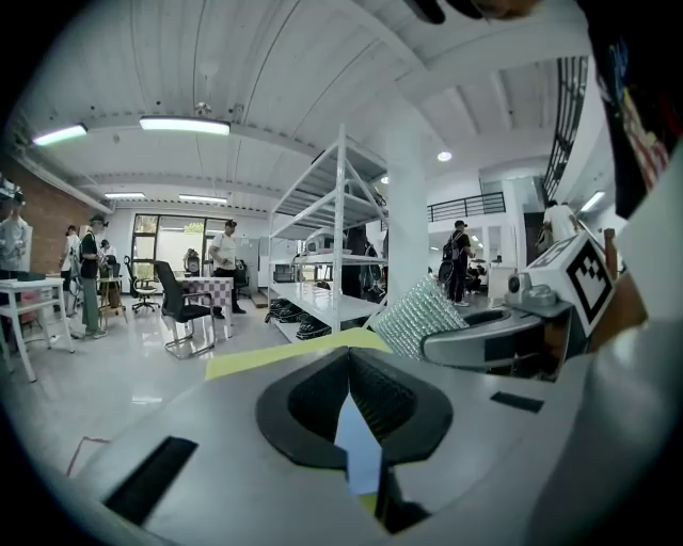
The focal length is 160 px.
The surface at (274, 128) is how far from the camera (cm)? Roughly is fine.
174 centimetres
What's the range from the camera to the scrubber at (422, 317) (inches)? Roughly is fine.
5 inches
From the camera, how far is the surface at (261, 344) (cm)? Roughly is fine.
175 centimetres
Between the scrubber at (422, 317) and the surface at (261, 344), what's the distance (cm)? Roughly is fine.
214 centimetres
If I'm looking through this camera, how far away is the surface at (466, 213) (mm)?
5493 millimetres
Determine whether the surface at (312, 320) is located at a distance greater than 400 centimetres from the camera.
no
